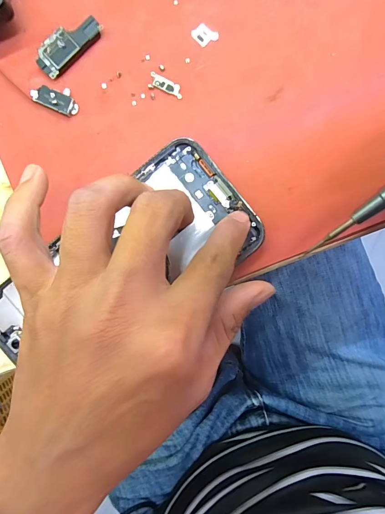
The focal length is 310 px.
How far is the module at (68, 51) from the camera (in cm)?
17.3
